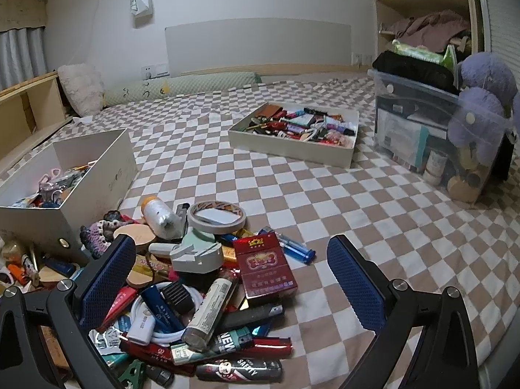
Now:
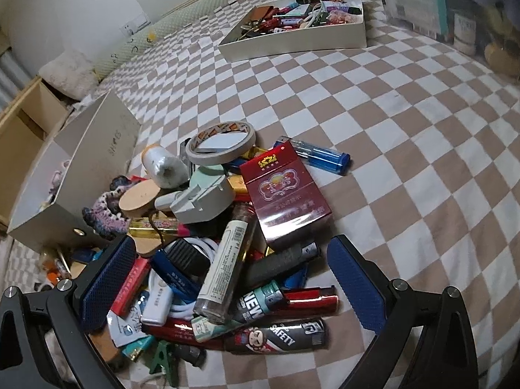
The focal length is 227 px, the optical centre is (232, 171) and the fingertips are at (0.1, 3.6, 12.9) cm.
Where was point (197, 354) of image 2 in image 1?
[168, 376]
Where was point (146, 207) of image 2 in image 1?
[141, 247]
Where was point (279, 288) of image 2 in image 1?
[250, 333]
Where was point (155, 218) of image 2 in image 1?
[149, 258]
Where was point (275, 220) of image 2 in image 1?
[255, 284]
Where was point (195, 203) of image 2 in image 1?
[197, 257]
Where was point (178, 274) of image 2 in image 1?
[166, 308]
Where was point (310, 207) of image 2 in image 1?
[282, 280]
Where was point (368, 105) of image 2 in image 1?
[337, 217]
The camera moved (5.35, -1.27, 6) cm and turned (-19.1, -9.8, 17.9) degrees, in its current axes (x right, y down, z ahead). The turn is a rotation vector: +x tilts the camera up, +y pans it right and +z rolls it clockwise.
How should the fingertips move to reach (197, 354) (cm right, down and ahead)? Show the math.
In image 1: (168, 376)
Lens distortion: too large to triangulate
Depth by eye ≈ 14.6 cm
Right of the camera ≈ -3.0 cm
Down from the camera ≈ 15.8 cm
Offset = (right, down, depth) - fingertips = (-3.0, 15.8, 14.6) - (0.1, 3.6, 12.9) = (-3.1, 12.2, 1.7) cm
Between the fingers? no
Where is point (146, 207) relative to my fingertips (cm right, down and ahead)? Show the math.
In image 1: (141, 247)
Lens distortion: large, but it has little effect on this depth
With the camera's turn undone = (141, 247) rotated by (19.1, 9.8, -17.9) degrees = (201, 184)
Disparity in x = 201 - 146 = 55 px
Pixels from centre = 201 - 232 = -31 px
Depth = (focal length * move right - pixels from centre * move ahead) / disparity = (227 * 5.35 - (-31) * 6) / 55 = (1214.45 - (-186)) / 55 = 1400.45 / 55 = 25.5 cm
Right of the camera ≈ -10.3 cm
Down from the camera ≈ 4.3 cm
Offset = (right, down, depth) - fingertips = (-10.3, 4.3, 25.5) - (0.1, 3.6, 12.9) = (-10.4, 0.7, 12.6) cm
Between the fingers? no
